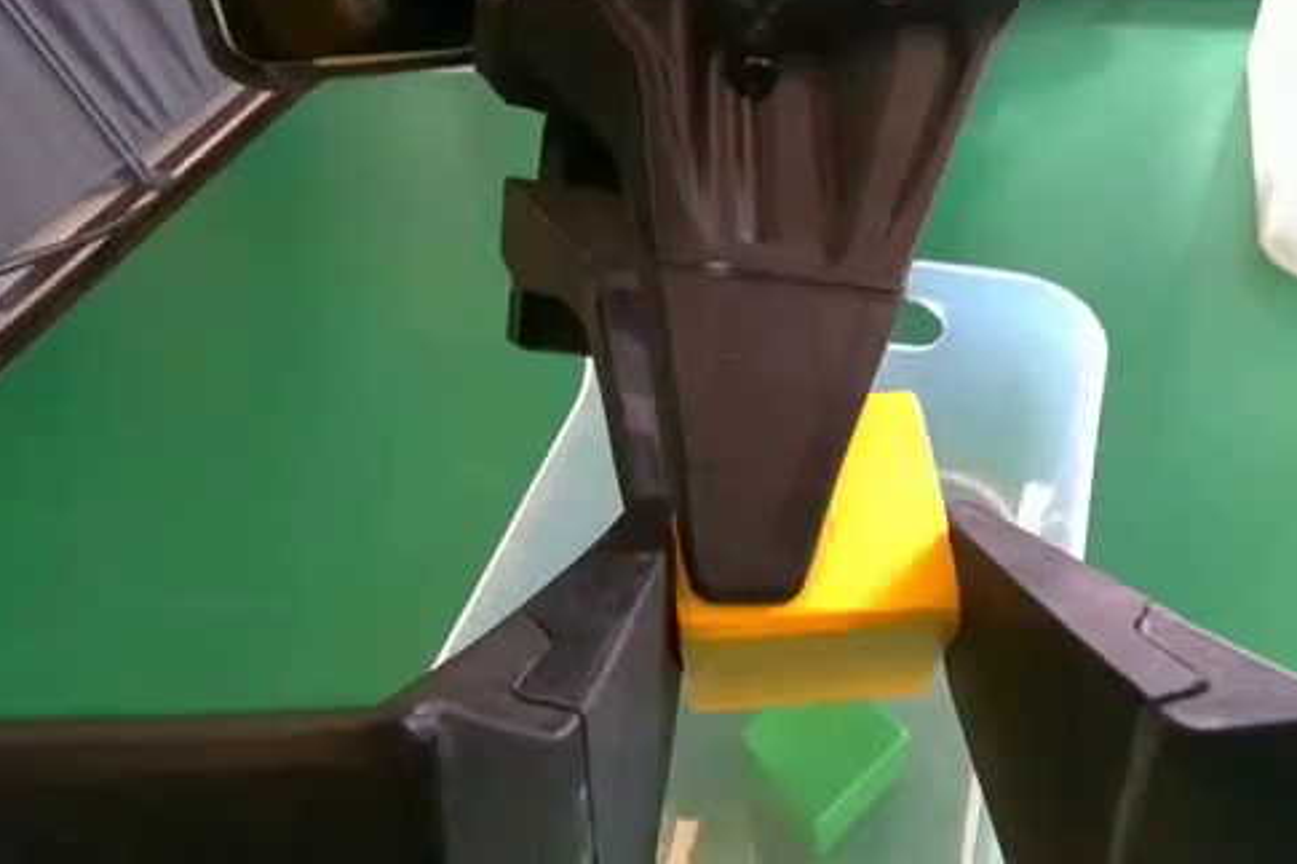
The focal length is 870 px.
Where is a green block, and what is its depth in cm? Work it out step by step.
Location: (830, 758)
Endpoints: (776, 794), (889, 713)
Size in pixels = sqrt((889 - 776)**2 + (794 - 713)**2) = 139 px
Physical size ~ 3.2 cm
Depth = focal length * physical size / size in pixels = 870 * 3.2 / 139 = 20.0 cm
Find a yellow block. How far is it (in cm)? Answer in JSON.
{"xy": [867, 544], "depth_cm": 9.7}
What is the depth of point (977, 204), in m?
0.376
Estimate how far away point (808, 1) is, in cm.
9.6
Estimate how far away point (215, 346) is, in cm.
36.6
